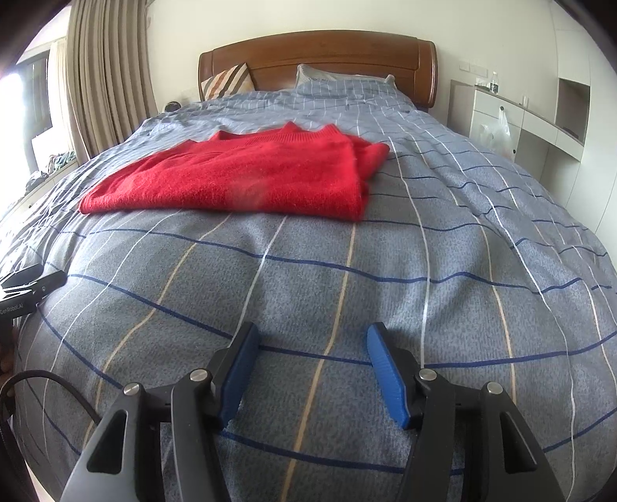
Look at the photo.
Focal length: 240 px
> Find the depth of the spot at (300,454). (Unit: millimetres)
roughly 62 millimetres
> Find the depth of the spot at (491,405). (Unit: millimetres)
roughly 47 millimetres
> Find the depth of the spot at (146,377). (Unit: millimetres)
roughly 75 millimetres
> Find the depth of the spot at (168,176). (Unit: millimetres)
roughly 203 millimetres
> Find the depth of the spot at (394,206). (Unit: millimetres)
roughly 179 millimetres
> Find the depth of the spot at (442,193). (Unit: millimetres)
roughly 201 millimetres
